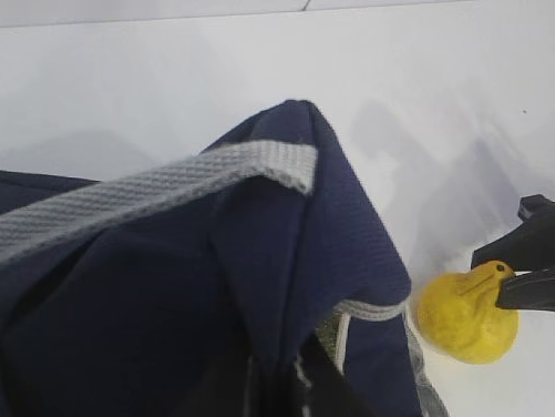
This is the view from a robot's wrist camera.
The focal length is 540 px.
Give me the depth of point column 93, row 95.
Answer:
15.7 inches
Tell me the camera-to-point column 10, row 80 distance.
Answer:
14.7 inches
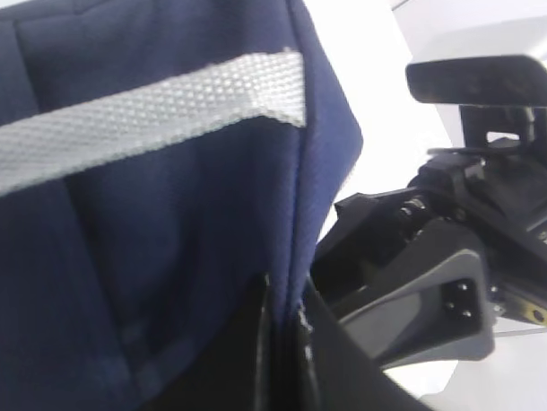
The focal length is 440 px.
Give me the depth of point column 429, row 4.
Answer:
39.2 inches
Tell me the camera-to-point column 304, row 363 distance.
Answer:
3.1 inches
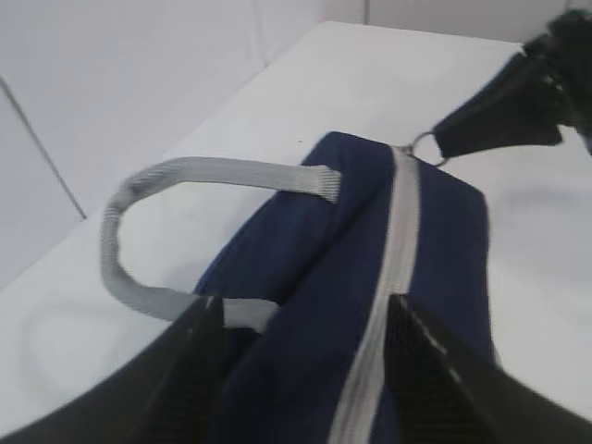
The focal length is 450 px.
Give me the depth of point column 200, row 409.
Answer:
3.8 inches
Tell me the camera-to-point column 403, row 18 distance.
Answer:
35.8 inches
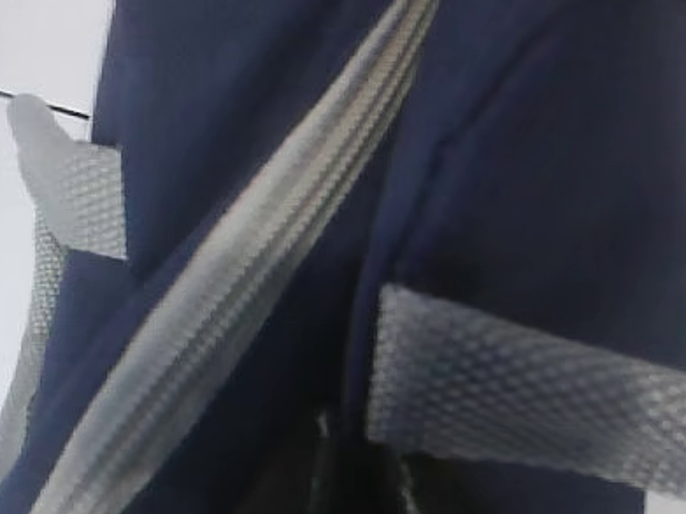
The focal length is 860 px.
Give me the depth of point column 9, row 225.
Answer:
20.3 inches
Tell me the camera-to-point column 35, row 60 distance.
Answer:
20.0 inches
